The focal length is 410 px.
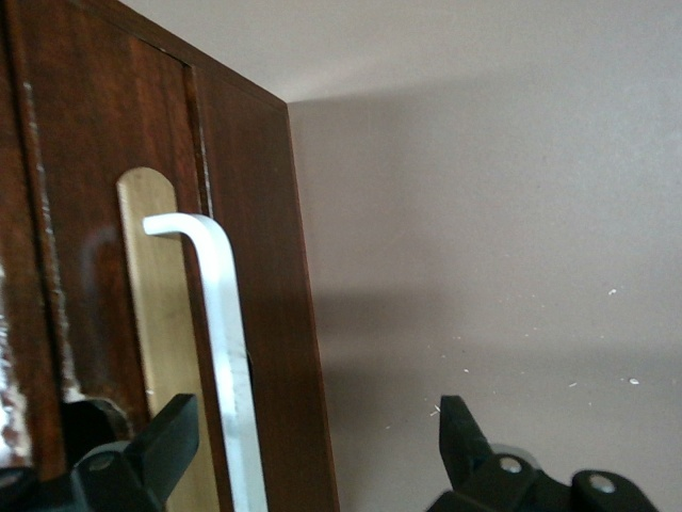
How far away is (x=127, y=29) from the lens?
17.1cm

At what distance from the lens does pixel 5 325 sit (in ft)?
0.39

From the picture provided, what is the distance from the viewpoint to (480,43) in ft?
0.85

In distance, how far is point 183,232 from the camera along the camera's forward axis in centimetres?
15.9

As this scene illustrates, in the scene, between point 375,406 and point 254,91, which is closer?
point 254,91

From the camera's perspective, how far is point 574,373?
25.5 cm

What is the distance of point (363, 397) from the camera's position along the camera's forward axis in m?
0.30

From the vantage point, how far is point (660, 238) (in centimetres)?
23.4

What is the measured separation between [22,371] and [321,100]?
24.5cm

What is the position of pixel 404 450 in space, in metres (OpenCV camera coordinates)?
(0.043, 0.137, 0.298)

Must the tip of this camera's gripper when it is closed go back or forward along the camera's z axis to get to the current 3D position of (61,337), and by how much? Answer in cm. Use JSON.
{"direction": "back", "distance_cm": 3.3}

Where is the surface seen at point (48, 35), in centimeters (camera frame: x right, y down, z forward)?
(-9.9, -7.5, 13.7)

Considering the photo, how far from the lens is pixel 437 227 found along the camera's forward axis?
0.28 meters

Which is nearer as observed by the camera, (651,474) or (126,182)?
(126,182)

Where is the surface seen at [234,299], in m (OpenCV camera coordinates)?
(-0.043, 0.015, 0.164)

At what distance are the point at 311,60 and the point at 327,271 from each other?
15.5 cm

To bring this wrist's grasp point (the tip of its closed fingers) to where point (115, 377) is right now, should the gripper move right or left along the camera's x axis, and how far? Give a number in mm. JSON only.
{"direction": "left", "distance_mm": 72}

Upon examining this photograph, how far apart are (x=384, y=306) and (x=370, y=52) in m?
0.18

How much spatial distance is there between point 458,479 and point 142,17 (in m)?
0.22

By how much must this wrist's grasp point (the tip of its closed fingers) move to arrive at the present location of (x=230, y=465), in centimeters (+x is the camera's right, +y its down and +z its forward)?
(-3.3, 1.7, -0.6)

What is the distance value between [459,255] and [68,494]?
233mm

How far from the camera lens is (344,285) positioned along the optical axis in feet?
1.00

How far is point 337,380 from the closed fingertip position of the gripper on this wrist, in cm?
15.0

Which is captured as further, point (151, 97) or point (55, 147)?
point (151, 97)

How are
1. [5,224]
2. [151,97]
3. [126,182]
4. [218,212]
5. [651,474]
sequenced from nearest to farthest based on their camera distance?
[5,224]
[126,182]
[151,97]
[218,212]
[651,474]

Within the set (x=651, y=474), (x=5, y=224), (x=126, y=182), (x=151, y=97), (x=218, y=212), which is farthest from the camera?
(x=651, y=474)

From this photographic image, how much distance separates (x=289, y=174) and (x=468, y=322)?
163 mm
